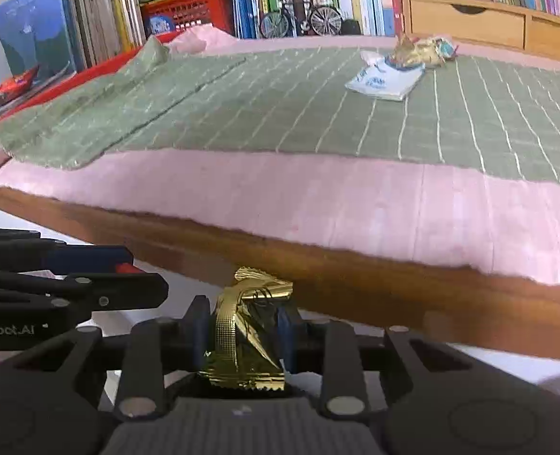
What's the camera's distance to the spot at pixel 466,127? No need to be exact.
10 inches.
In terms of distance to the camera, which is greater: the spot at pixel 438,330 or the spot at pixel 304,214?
The spot at pixel 304,214.
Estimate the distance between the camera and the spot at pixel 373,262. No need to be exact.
7 inches.
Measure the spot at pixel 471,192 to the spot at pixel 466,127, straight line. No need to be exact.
4 inches.
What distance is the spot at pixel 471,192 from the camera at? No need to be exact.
8 inches.
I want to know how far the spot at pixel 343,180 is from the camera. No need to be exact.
9 inches.
